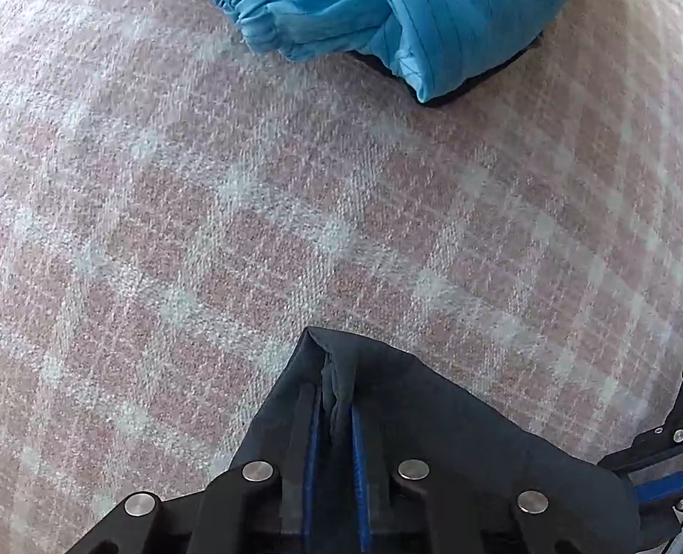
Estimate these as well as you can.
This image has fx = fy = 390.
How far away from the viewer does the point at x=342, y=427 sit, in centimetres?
10.7 centimetres
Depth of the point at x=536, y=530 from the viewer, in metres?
0.055 metres
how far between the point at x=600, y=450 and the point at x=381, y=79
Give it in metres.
0.215 metres
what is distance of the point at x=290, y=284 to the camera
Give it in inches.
5.3 inches
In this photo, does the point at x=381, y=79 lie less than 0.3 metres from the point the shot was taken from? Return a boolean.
true
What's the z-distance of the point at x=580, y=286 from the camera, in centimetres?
15.5 centimetres
